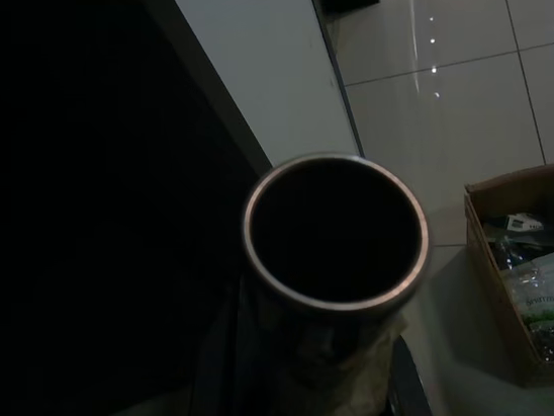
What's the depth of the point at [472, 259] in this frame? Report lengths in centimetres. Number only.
80.1

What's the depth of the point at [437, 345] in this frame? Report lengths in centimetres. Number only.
75.4

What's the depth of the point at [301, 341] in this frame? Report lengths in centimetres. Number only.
6.2

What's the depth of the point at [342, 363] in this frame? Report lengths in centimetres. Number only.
6.4

